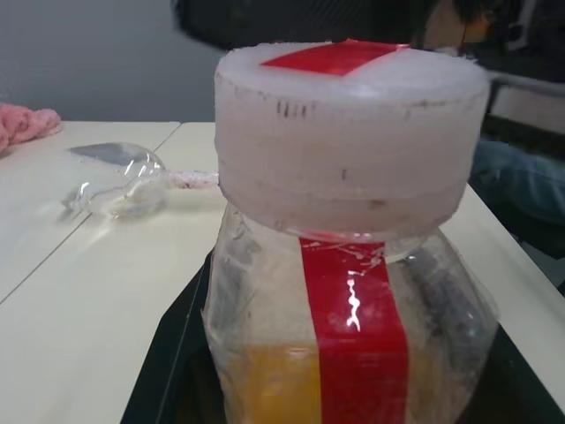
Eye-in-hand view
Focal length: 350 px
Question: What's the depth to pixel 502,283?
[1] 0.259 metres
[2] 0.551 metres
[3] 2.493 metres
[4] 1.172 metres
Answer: [1]

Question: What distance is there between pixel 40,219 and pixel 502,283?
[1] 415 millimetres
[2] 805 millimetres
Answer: [1]

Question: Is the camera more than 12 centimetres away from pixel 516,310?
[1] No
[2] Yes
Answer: [2]

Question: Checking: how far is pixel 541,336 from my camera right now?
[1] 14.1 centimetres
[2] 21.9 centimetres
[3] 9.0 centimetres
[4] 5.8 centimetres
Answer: [2]

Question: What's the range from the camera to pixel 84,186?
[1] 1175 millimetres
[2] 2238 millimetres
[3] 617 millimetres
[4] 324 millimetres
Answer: [4]

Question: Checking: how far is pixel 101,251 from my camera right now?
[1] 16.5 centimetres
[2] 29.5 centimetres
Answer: [2]

